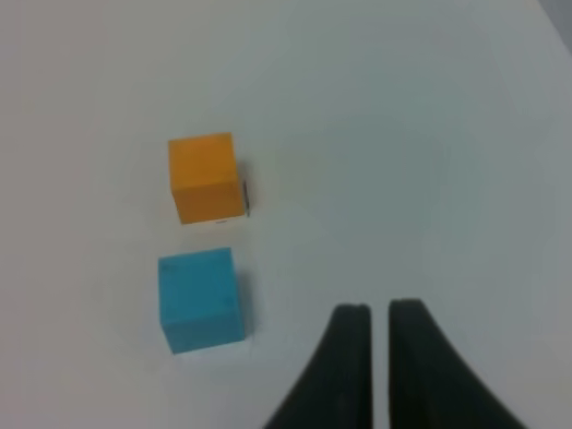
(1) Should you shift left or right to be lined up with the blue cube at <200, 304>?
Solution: Left.
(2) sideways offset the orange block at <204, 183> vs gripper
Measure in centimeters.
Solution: 8.5 cm to the left.
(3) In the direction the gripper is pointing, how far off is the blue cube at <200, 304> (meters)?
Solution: Approximately 0.207 m.
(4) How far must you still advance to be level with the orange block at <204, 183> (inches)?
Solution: Approximately 10.9 in.
